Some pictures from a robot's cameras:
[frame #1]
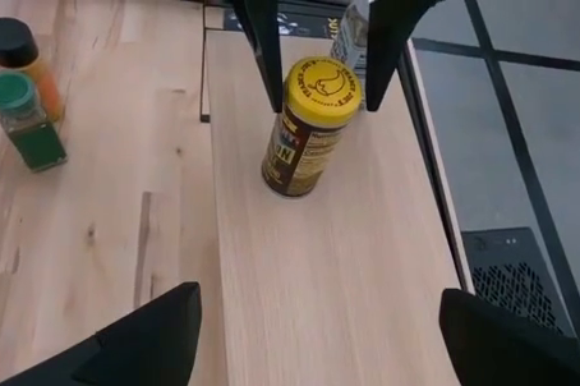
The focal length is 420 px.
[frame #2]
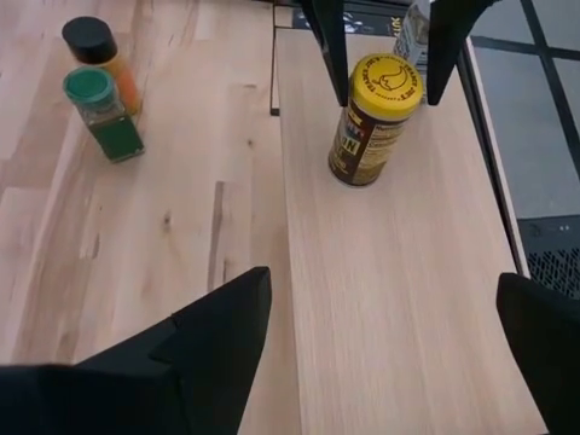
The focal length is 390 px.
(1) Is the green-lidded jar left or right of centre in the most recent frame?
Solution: left
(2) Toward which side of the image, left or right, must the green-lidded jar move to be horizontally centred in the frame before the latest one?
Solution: right
